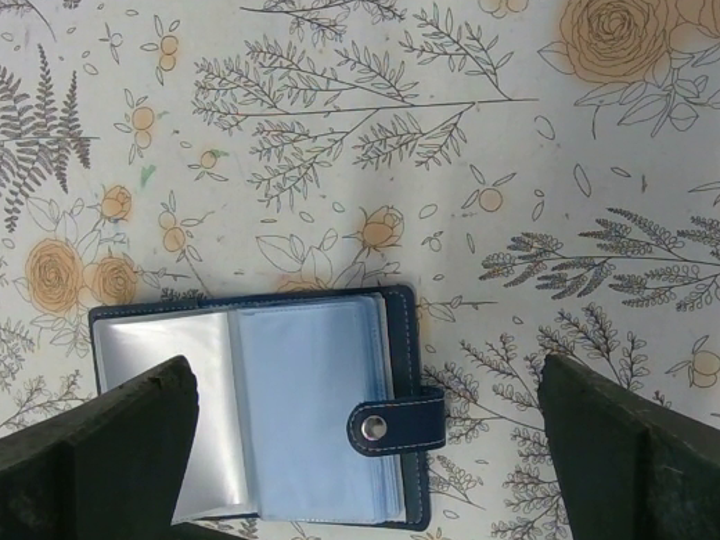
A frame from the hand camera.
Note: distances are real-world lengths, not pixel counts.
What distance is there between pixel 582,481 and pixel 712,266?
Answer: 13.2 centimeters
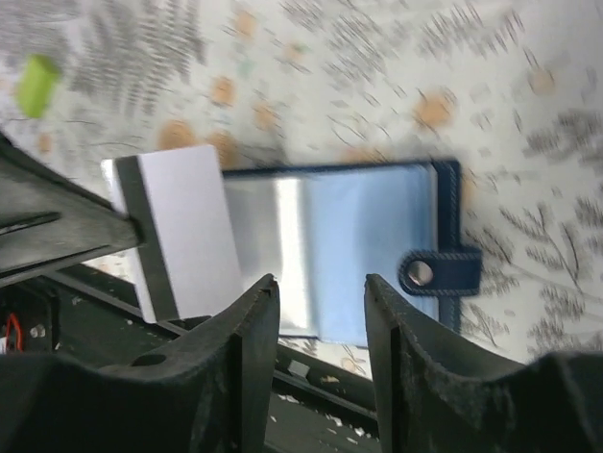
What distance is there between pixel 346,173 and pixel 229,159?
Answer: 9.3 centimeters
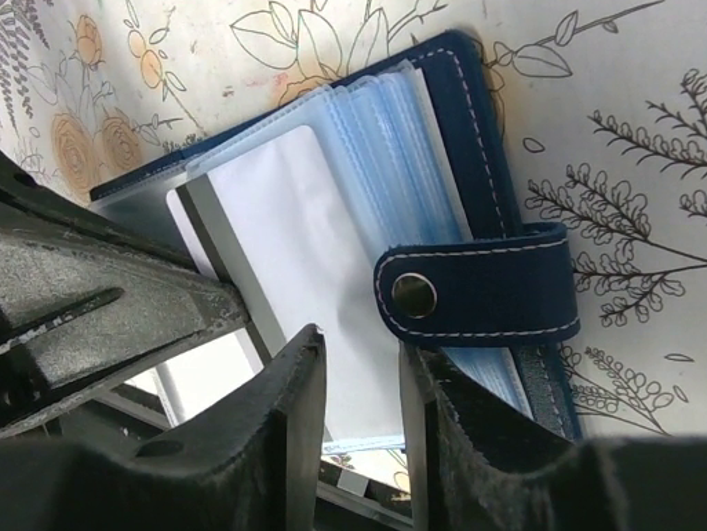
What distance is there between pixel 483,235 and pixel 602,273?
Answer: 2.5 centimeters
